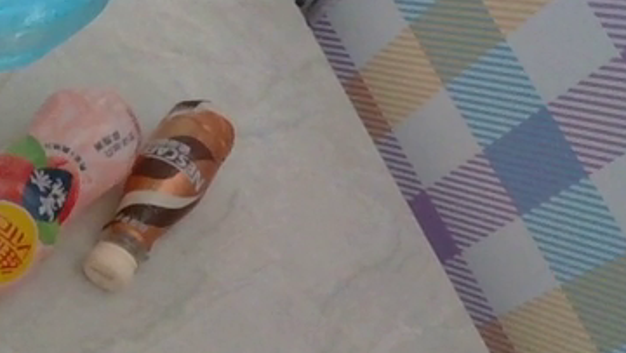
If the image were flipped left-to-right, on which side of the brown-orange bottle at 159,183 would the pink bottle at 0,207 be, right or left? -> Right
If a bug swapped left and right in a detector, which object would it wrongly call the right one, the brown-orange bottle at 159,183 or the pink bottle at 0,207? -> The pink bottle
